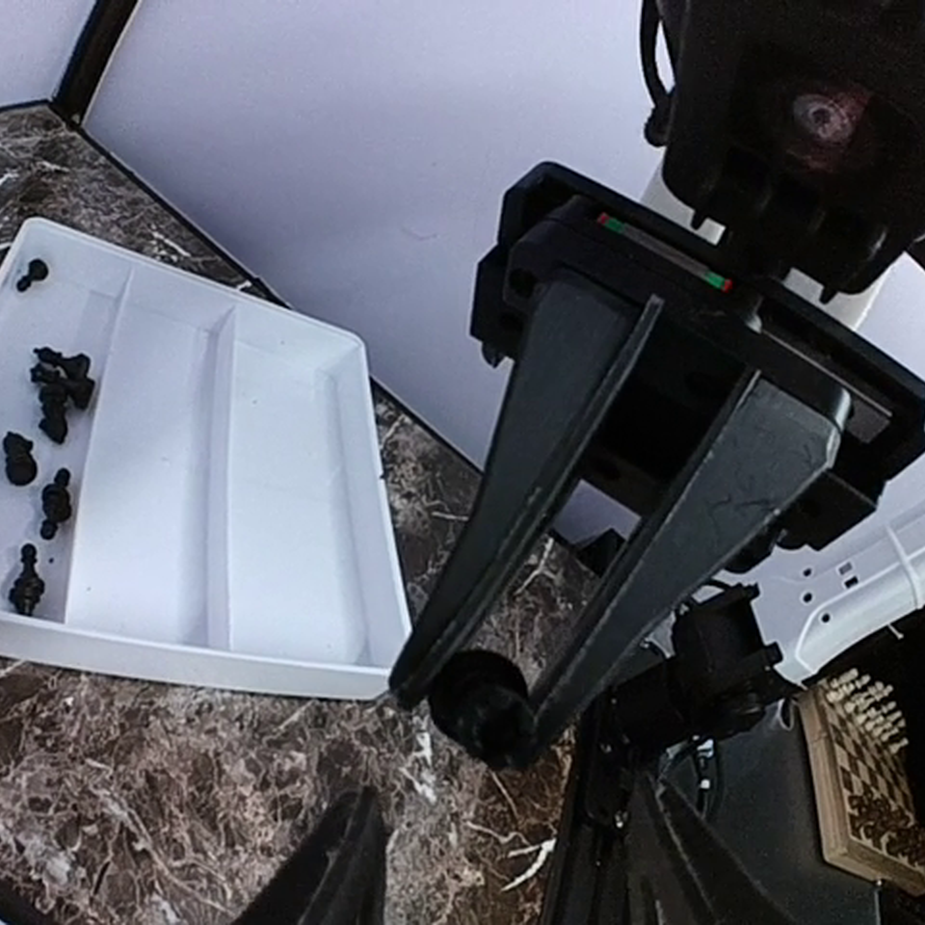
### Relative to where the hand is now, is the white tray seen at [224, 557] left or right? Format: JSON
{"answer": "left"}

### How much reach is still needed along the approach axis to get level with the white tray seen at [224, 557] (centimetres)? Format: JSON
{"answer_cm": 21.4}

